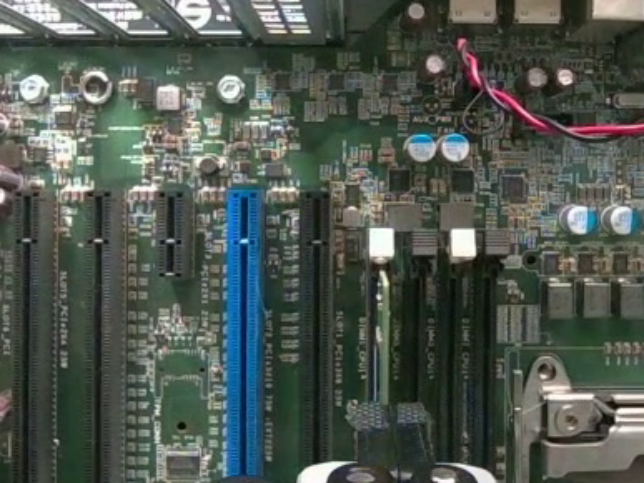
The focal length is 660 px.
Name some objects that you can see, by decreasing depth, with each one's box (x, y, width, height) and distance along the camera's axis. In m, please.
- black expansion slot: [300, 190, 34, 275], 0.189 m
- black expansion slot: [153, 188, 42, 92], 0.188 m
- blue expansion slot: [225, 190, 40, 286], 0.188 m
- silver cylindrical capacitor: [601, 205, 38, 32], 0.188 m

